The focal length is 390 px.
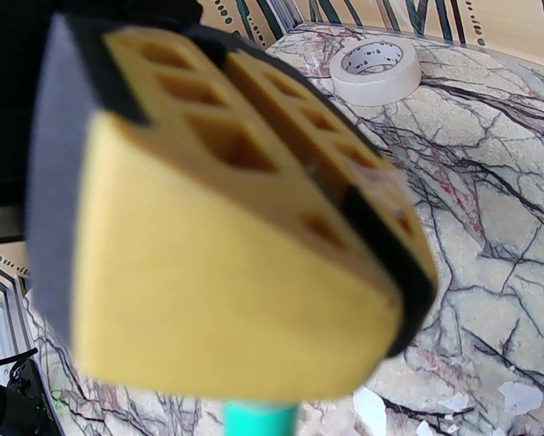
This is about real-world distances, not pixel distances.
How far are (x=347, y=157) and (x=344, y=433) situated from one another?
24.4 cm

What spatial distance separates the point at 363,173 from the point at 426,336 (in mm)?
245

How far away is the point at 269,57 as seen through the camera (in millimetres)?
91

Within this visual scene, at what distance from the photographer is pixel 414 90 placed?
436 millimetres

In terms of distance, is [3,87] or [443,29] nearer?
[3,87]

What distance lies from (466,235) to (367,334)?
0.993 feet

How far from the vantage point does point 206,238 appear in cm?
3.7

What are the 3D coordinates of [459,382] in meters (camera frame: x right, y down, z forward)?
(0.135, 0.114, 0.236)

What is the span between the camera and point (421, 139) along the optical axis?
0.386 meters

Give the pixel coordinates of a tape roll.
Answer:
(375,70)

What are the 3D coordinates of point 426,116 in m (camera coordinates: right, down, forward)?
(0.173, -0.115, 0.403)

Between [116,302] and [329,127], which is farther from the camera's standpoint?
[329,127]

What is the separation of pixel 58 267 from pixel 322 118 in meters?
0.057

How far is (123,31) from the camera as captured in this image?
5.5 centimetres

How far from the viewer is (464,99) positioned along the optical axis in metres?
0.395

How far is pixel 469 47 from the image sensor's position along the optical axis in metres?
0.457

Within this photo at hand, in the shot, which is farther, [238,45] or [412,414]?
[412,414]

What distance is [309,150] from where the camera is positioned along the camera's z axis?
0.065 m
